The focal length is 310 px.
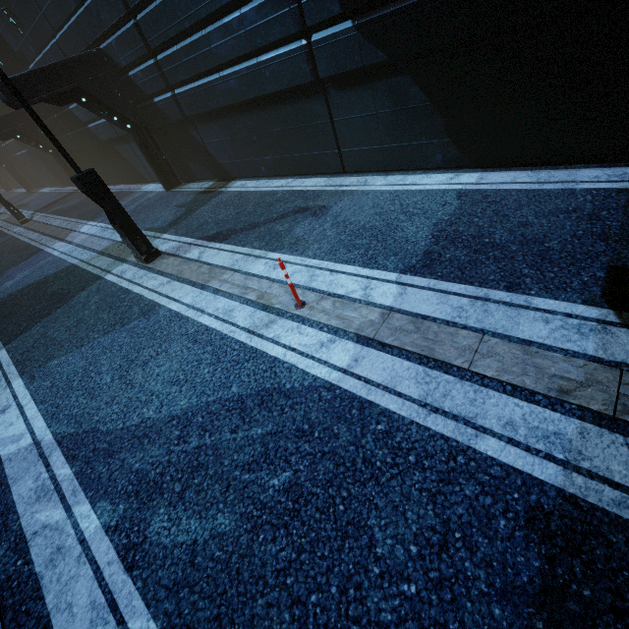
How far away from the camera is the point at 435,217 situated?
6008 millimetres

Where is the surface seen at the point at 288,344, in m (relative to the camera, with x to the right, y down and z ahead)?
(-0.40, 0.46, 4.81)

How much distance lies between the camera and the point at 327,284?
18.4 feet

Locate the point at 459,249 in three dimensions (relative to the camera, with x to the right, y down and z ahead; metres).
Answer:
(2.37, -1.07, 5.15)

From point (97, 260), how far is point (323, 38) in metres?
9.12

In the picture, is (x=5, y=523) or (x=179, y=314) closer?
(x=5, y=523)

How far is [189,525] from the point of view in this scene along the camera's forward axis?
3348mm

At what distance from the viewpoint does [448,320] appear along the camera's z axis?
4.23 meters

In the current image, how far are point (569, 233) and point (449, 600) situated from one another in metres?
4.89

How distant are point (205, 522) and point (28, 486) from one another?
308 cm

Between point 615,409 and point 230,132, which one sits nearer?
point 615,409

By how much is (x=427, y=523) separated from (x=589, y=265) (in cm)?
385

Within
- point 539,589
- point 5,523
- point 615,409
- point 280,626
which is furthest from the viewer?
point 5,523

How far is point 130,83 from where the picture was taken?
1141 cm

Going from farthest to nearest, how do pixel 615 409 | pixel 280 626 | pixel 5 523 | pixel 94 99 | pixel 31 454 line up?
1. pixel 94 99
2. pixel 31 454
3. pixel 5 523
4. pixel 615 409
5. pixel 280 626

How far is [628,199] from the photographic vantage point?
4.76 m

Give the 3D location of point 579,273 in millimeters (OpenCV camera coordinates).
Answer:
(3435, -529, 4078)

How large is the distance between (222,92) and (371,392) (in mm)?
9820

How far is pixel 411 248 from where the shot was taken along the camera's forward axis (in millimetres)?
5570

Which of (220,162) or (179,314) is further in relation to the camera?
(220,162)

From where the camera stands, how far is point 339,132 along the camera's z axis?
320 inches

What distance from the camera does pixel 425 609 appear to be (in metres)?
2.36

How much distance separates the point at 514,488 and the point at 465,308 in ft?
7.35
